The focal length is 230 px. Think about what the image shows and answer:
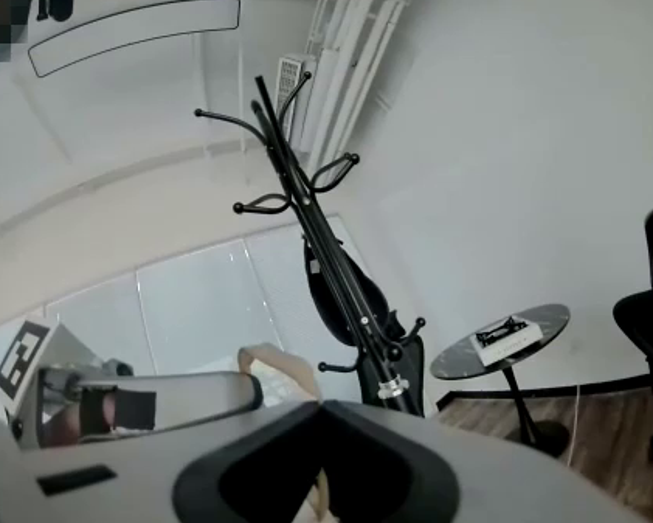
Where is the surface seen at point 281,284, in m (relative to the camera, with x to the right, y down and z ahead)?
(-0.412, 0.211, 2.109)

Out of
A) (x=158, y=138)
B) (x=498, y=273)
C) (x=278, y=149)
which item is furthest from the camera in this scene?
(x=158, y=138)

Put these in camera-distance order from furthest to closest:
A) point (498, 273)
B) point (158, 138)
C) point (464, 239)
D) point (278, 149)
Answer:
point (158, 138) > point (464, 239) > point (498, 273) > point (278, 149)

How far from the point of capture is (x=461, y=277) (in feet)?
5.62

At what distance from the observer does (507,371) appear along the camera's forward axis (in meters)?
0.99

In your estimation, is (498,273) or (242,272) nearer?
(498,273)

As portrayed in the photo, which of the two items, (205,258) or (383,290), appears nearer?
(205,258)

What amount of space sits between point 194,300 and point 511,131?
2.60m

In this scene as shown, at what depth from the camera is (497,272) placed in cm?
142.9

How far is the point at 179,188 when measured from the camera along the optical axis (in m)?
2.24

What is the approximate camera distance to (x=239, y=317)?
1889 mm

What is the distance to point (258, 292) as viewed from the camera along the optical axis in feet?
6.63

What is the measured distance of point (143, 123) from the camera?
174.7cm

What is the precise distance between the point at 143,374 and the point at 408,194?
2.74 meters

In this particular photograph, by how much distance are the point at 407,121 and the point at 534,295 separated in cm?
163.0

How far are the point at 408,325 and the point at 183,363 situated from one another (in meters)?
2.08

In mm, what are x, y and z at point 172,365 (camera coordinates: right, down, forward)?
(-1248, 826, 1572)

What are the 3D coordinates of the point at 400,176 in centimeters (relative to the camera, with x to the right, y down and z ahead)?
(67.3, -77.8, 204.0)

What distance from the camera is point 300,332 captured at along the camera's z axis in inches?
77.50

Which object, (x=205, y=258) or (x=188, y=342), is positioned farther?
(x=205, y=258)

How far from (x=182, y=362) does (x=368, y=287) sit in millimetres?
1850

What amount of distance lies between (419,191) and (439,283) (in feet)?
2.62

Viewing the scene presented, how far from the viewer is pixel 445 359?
3.876ft
